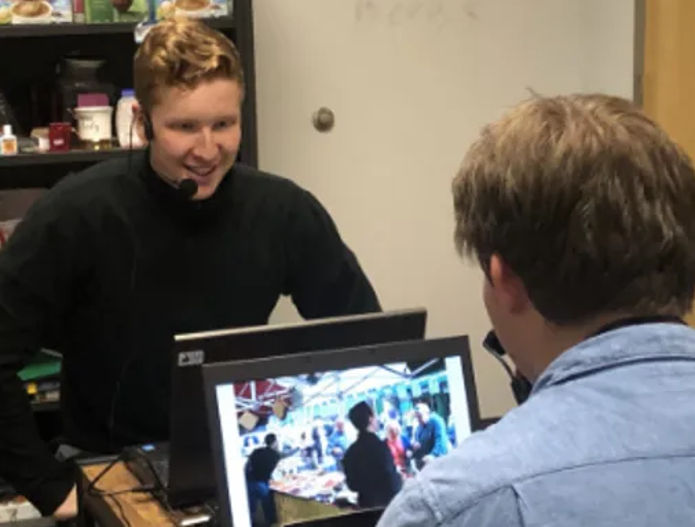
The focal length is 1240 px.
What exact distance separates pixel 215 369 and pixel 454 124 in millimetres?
2427

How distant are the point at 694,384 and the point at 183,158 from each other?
4.67 ft

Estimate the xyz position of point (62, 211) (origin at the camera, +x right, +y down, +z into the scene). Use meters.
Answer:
(-0.50, -0.09, 2.20)

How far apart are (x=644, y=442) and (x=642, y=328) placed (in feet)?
0.32

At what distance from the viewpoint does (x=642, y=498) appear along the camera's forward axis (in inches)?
33.5

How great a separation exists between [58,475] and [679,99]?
2.13 metres

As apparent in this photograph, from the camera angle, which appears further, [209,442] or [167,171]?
[167,171]

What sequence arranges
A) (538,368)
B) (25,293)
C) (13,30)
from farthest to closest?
(13,30), (25,293), (538,368)

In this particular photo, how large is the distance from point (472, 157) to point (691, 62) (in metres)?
2.64

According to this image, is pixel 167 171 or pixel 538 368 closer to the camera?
pixel 538 368

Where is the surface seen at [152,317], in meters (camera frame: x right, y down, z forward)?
(-0.35, 0.10, 2.23)

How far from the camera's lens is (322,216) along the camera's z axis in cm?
236

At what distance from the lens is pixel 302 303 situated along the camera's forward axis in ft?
7.77

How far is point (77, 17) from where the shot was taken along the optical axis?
3.24 m

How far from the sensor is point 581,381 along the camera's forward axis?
0.91 metres

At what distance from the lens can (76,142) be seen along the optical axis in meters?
3.32

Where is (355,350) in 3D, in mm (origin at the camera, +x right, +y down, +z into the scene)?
(11, 110, 1580)

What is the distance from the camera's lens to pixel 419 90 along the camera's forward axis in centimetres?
378

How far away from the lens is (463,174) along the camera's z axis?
1012 mm

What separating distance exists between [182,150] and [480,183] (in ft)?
4.16

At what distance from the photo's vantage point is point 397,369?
1.60 m

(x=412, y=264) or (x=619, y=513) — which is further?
(x=412, y=264)

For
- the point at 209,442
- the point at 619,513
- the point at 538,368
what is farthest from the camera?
the point at 209,442
